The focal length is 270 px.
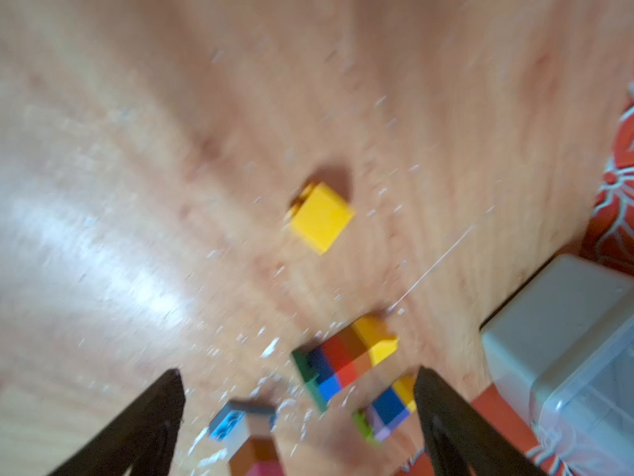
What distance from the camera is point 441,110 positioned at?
0.21 metres

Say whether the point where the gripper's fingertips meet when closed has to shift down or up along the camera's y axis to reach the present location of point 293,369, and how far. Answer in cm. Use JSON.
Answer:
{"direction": "down", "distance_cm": 7.7}

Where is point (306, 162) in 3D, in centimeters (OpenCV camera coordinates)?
(-0.7, -4.6, 17.2)

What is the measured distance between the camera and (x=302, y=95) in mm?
151

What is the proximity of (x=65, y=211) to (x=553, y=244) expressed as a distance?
0.59m

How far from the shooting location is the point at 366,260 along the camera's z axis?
24.7 centimetres

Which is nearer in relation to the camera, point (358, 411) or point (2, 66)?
point (2, 66)

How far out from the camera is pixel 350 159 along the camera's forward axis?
0.19m

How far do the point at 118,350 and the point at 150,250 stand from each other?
0.239 ft

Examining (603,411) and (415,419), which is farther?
(415,419)

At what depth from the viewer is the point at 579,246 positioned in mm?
514

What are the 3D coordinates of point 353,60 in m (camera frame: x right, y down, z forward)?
(0.021, -0.098, 0.155)

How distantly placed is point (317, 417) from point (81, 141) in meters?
0.36

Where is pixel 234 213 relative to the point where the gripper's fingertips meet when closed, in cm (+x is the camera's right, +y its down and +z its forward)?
(-4.5, -6.3, 6.7)

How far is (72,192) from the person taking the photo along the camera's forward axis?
118mm

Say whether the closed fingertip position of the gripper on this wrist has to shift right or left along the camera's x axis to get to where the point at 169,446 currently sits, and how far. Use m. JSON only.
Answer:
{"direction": "left", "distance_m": 0.042}

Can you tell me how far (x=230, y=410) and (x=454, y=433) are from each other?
224 millimetres

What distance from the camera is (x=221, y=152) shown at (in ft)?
0.47

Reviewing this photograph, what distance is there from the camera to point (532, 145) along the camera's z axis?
28.9 centimetres

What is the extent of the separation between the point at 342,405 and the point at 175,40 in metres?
0.39

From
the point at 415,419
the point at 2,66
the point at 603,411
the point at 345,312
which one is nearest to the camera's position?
the point at 2,66

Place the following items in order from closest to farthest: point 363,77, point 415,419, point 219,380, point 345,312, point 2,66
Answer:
point 2,66, point 363,77, point 219,380, point 345,312, point 415,419

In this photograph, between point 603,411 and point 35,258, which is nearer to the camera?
point 35,258

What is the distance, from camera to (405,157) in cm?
21.1

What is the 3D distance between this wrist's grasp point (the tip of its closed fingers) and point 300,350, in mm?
174

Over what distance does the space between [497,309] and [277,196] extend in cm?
45.4

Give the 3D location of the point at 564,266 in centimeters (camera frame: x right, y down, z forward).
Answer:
(38.0, 4.0, 44.3)
